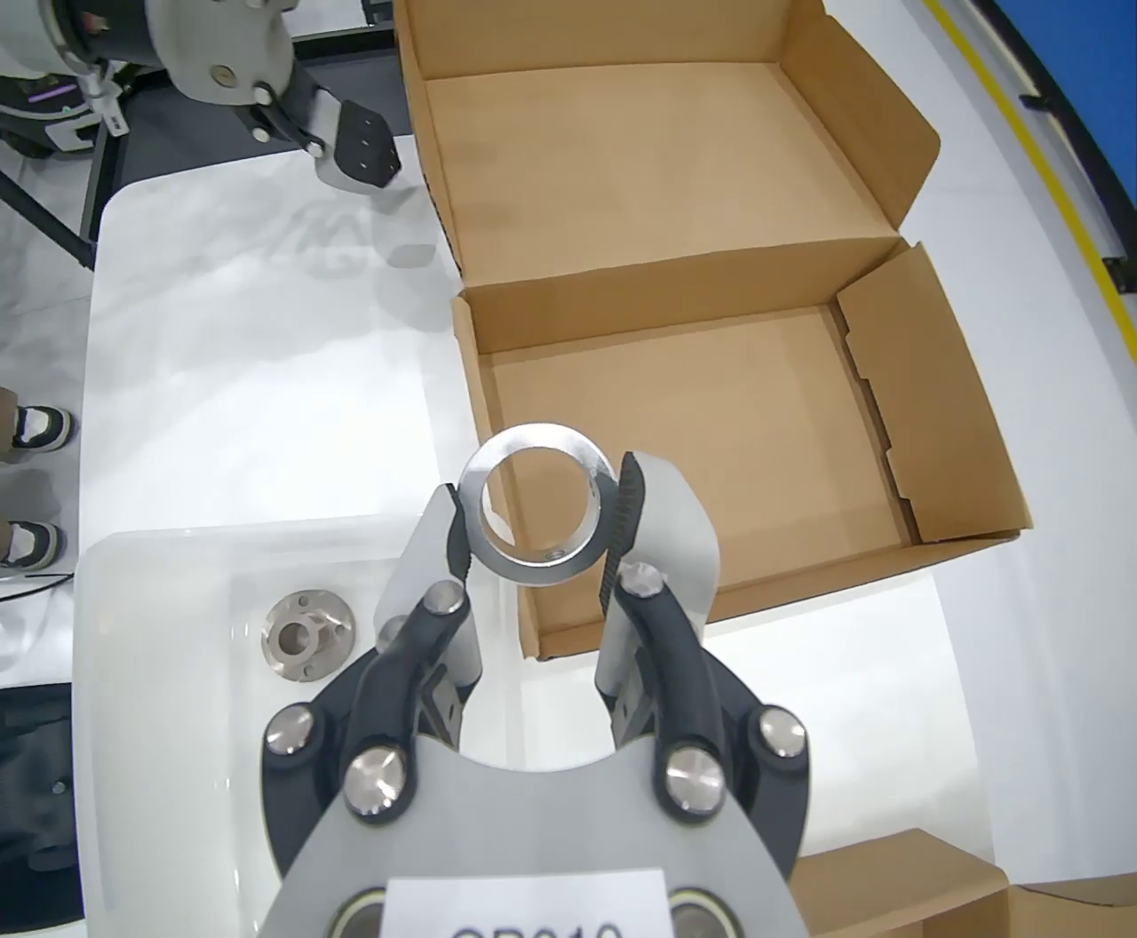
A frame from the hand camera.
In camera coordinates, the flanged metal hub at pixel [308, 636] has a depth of 0.260 metres.
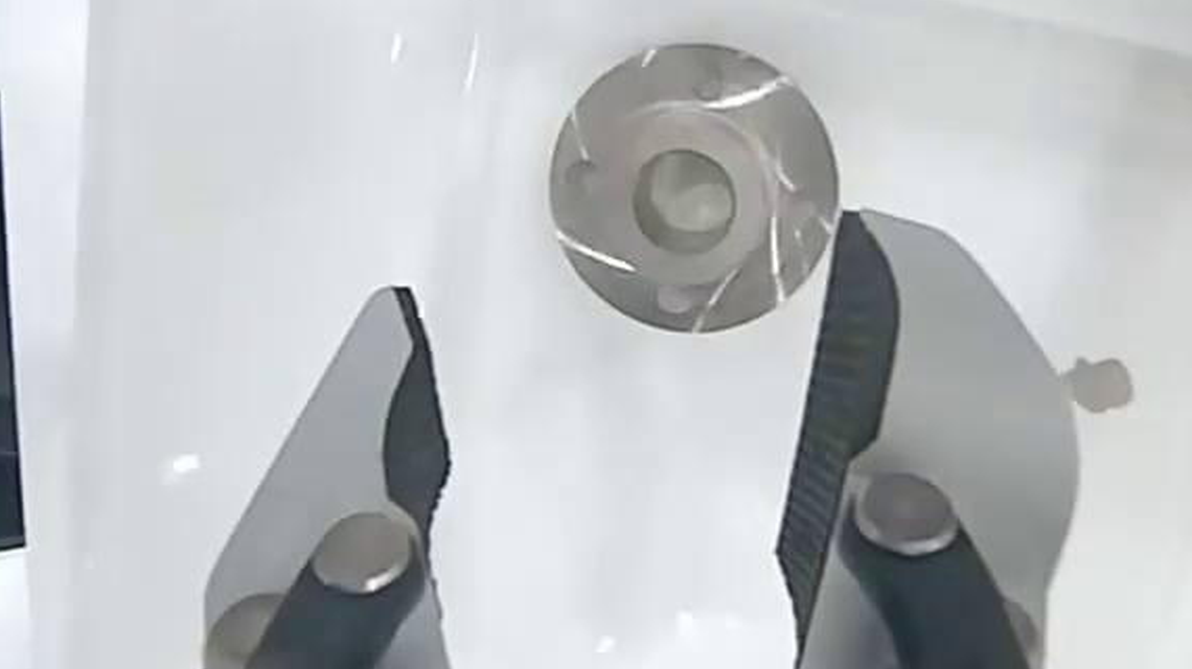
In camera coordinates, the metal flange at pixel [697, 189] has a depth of 0.195 metres.
